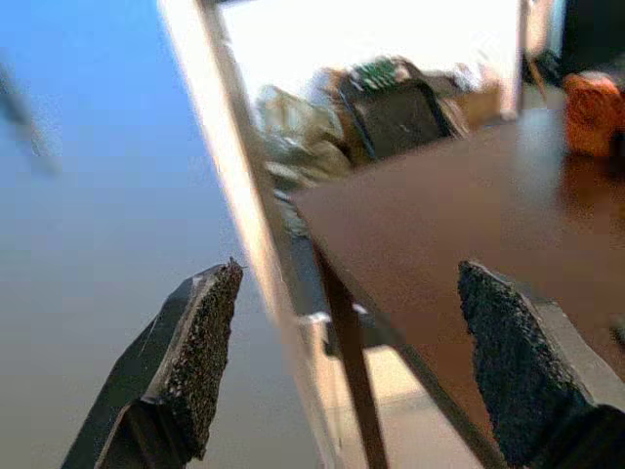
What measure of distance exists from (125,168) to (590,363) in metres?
0.414

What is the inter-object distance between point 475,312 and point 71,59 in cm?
41.5

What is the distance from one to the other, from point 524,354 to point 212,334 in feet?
0.218

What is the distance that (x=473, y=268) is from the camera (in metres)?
0.109

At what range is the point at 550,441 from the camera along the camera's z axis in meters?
0.071

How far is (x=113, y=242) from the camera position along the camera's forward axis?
0.421 m

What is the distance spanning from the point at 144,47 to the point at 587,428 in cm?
41.3

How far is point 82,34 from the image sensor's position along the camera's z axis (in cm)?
35.8

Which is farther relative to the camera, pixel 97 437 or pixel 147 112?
pixel 147 112

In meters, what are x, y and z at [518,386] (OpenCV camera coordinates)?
(0.042, 0.032, 0.080)

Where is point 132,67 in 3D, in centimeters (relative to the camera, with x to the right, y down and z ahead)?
(-17.0, -15.2, 36.8)

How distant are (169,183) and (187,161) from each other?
0.030m

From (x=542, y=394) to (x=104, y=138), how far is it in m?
0.419

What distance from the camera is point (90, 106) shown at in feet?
1.240

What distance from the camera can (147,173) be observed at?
39.9cm

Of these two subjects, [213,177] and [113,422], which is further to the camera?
[213,177]

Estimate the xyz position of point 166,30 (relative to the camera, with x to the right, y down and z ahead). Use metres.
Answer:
(-0.134, -0.182, 0.359)

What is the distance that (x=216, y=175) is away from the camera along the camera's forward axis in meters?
0.402

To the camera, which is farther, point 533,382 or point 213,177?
point 213,177

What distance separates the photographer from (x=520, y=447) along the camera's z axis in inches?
3.12

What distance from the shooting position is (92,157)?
1.288 feet
